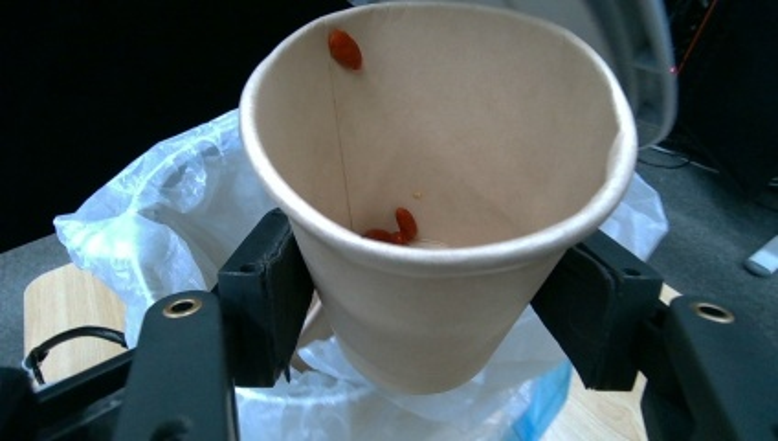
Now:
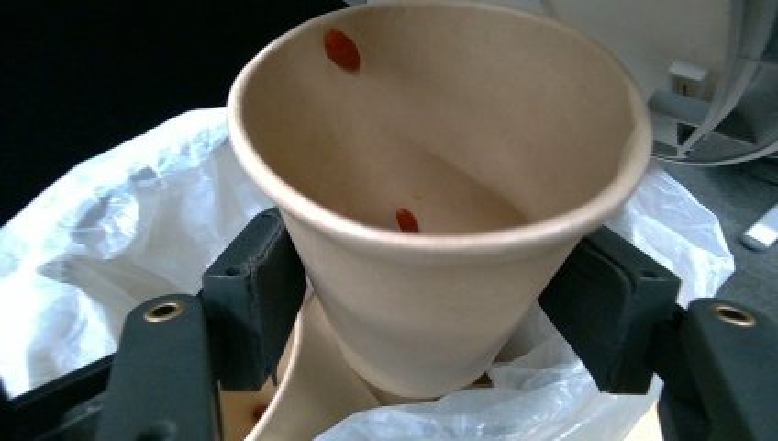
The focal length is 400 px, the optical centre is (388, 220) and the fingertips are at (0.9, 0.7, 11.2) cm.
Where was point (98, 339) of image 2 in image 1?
[185, 262]
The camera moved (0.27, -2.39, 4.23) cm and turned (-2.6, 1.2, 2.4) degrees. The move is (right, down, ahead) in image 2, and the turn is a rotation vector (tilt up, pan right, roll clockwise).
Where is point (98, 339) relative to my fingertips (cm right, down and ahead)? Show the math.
In image 1: (185, 262)
Lens distortion: small
With the camera's turn undone = (185, 262) rotated by (2.6, -1.2, -2.4) degrees = (177, 253)
Parallax in y = 253 − 339 = -86 px
Pixels from centre = 253 − 220 = 33 px
Depth = (focal length × move down − pixels from centre × move ahead) ÷ parallax = (400 × (-2.39) − 33 × 4.23) ÷ (-86) = (-956 − 139.59) ÷ (-86) = -1095.59 ÷ (-86) = 12.7 cm
Right of the camera = (x − centre x) × depth ÷ focal length = (98 − 388) × 12.7 ÷ 400 = -9.2 cm
Down from the camera = (y − centre y) × depth ÷ focal length = (339 − 220) × 12.7 ÷ 400 = 3.8 cm
From the fingertips = (right, down, depth) − fingertips = (-9.2, 3.8, 12.7) − (0.9, 0.7, 11.2) = (-10.1, 3.1, 1.5) cm
Between the fingers? no
